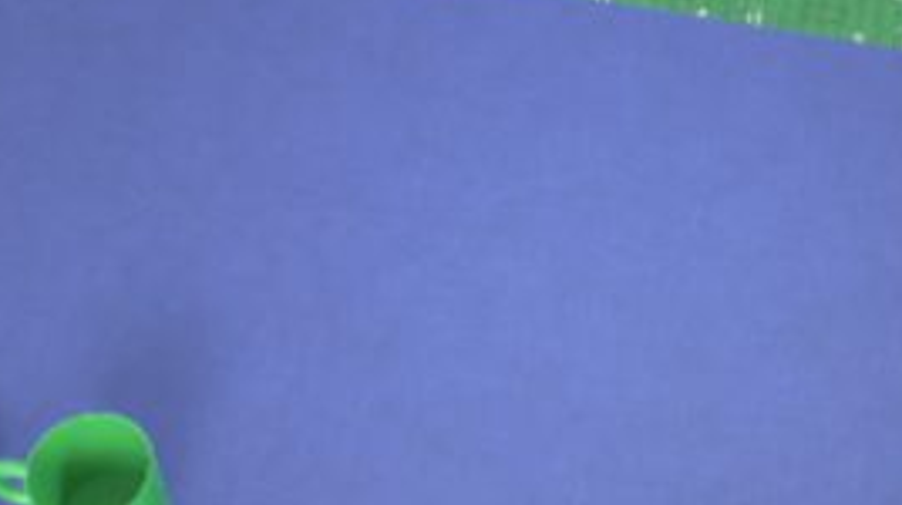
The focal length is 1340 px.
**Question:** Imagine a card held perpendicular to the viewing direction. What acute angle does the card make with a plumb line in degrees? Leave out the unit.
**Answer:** 54

